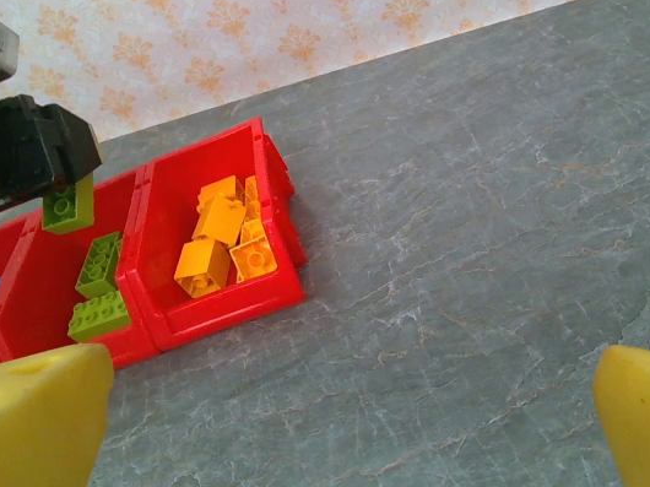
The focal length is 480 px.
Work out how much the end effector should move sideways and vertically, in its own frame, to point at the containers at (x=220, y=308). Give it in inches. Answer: left: 4 inches, down: 7 inches
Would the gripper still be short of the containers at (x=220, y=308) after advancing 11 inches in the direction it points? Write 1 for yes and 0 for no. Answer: 0
